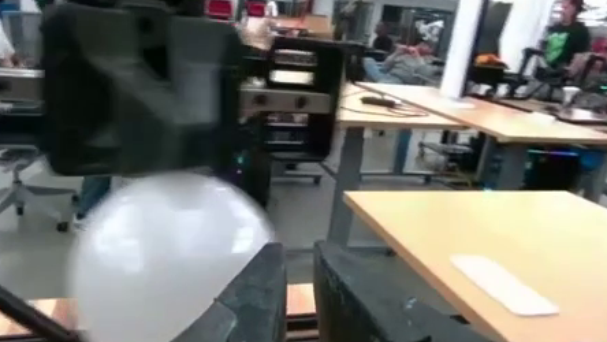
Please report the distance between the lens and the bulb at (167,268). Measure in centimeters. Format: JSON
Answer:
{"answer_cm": 10.6}
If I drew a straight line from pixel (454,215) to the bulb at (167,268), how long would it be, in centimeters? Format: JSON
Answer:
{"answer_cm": 108.3}
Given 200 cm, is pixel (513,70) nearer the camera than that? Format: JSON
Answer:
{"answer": false}
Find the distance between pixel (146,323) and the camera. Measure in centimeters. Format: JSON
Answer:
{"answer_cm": 10.3}
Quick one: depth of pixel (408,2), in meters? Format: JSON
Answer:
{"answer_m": 4.504}
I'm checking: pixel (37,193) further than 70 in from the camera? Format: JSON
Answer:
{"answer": true}
